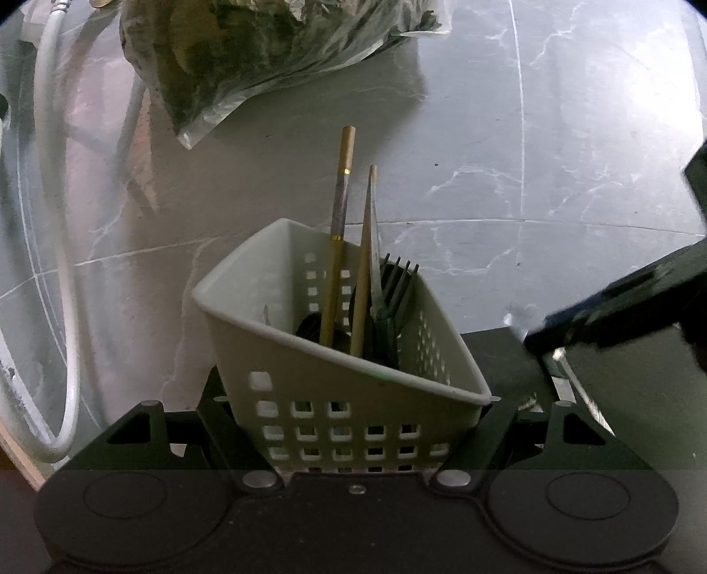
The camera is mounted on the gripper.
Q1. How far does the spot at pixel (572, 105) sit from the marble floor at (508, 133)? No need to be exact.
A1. Just about 5 inches.

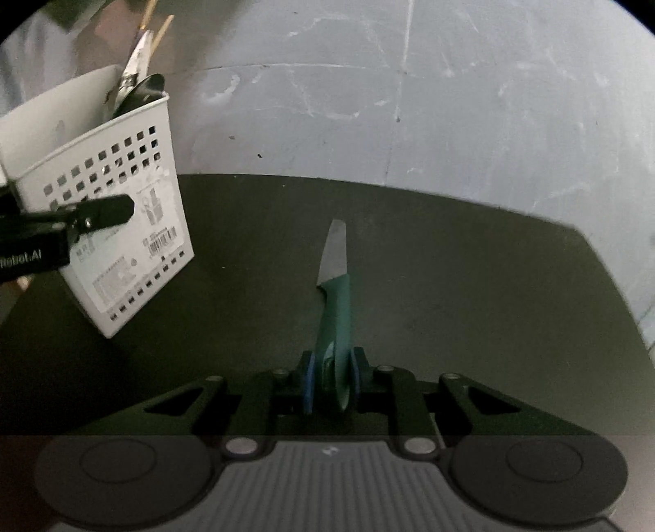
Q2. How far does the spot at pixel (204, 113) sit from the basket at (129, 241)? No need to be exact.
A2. Just about 10 inches.

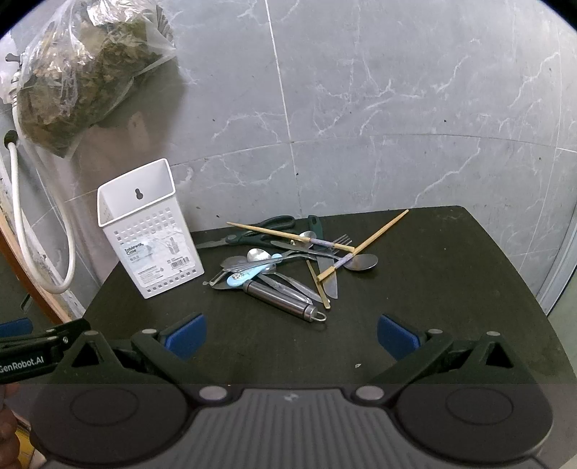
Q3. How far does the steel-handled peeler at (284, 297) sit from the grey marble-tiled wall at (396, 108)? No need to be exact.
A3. Just about 13 inches.

